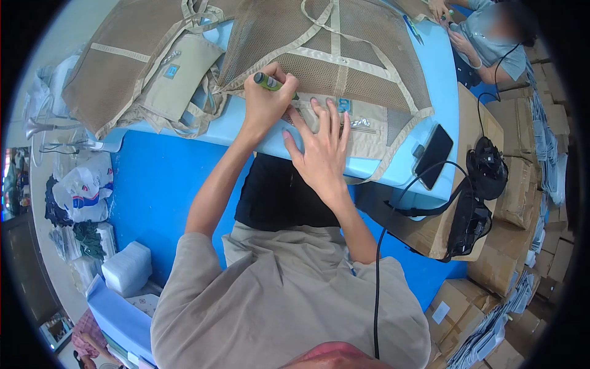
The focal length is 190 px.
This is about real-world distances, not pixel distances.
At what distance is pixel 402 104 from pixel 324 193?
0.832ft

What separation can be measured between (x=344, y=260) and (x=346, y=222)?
0.22 metres

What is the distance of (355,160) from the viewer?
36.3 centimetres

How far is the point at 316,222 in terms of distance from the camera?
1.811 feet

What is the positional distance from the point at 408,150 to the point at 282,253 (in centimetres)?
40.6

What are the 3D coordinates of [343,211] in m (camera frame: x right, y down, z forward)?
(0.099, 0.045, 0.351)

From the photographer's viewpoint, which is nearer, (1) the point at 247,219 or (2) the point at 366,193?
(1) the point at 247,219

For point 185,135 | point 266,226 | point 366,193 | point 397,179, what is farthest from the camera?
point 366,193

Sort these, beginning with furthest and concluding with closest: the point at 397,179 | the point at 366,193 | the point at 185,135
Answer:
1. the point at 366,193
2. the point at 397,179
3. the point at 185,135

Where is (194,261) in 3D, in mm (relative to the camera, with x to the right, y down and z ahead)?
(-168, 127, 275)

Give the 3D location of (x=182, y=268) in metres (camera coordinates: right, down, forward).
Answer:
(-0.183, 0.135, 0.256)

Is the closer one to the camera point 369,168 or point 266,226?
point 369,168

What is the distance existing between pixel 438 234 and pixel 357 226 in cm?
31.8

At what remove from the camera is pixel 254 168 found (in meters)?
0.57

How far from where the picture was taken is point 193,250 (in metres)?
0.29

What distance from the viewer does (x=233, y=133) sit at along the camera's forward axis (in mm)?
363

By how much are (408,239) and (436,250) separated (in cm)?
12.8

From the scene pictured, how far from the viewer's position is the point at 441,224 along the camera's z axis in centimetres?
42.5

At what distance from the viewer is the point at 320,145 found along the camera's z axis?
0.32 m

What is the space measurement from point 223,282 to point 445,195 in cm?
55.4

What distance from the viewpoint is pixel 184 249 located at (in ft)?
0.96

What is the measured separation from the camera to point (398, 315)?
23.0 centimetres

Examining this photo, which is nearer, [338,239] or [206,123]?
[206,123]
